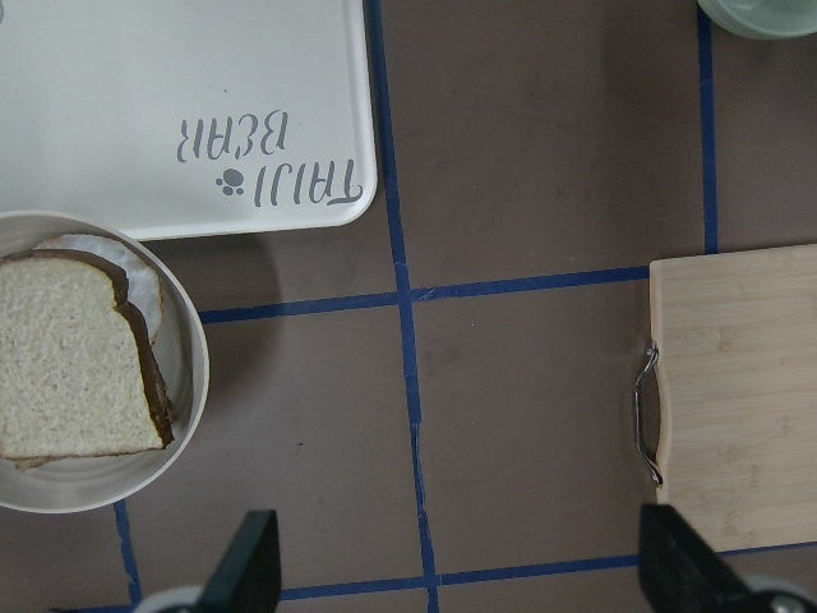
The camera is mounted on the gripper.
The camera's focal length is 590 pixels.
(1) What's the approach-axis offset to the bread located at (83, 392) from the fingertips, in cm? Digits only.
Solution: 21.0
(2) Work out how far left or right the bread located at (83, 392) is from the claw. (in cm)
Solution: left by 21.8
